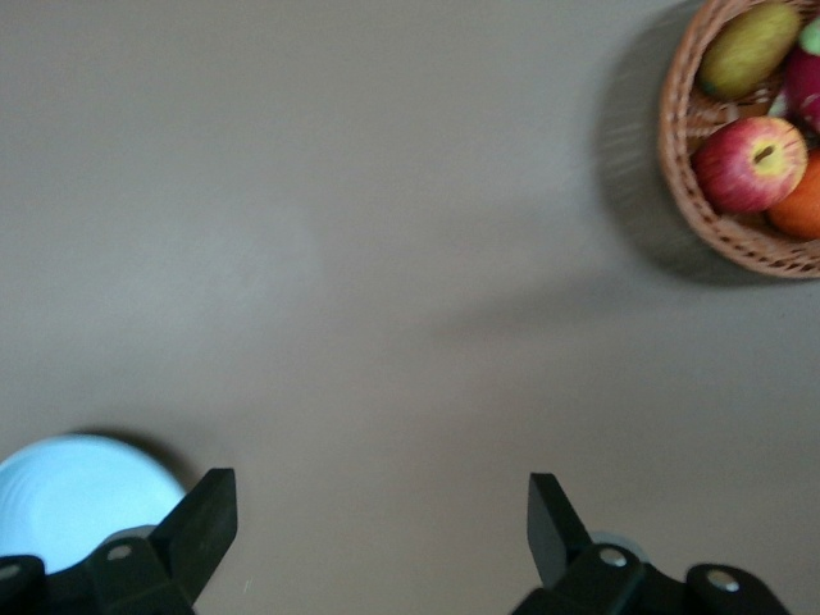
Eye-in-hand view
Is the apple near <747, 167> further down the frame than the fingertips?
No.
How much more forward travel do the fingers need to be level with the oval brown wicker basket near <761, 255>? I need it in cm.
Something like 22.3 centimetres.
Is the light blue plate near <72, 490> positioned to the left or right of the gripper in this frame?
The light blue plate near <72, 490>? left.
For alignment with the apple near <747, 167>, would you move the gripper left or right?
Right, I think.
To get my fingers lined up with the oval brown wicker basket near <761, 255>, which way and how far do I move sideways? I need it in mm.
Best guess: 277 millimetres to the right.
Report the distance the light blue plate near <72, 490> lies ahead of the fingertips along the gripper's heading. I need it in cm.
26.9 centimetres or so.
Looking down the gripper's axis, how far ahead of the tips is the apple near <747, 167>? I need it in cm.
20.9 centimetres forward.
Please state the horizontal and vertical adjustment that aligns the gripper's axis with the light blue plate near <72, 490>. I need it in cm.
You'd move 29.8 centimetres to the left and 12.1 centimetres down.
